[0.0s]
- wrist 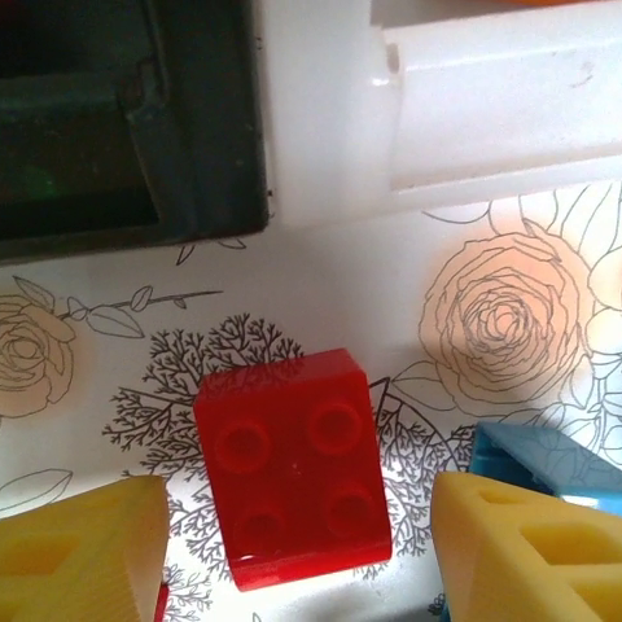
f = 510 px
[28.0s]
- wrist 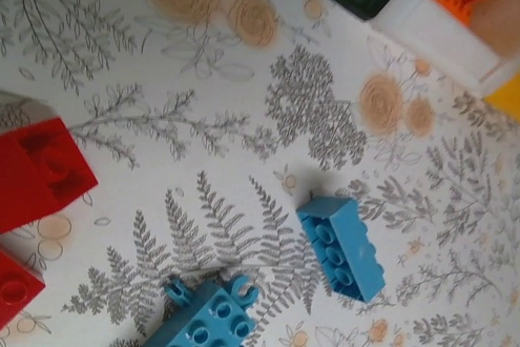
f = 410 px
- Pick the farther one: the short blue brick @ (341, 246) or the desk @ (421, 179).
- In terms of distance to the camera, between the short blue brick @ (341, 246) and the desk @ (421, 179) the larger belongs to the desk.
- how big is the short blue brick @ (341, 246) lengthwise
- Measured end to end, the short blue brick @ (341, 246) is approximately 6.9 centimetres.
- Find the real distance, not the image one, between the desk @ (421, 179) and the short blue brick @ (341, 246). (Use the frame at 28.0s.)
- Between the desk @ (421, 179) and the short blue brick @ (341, 246), the distance is 11.8 centimetres.
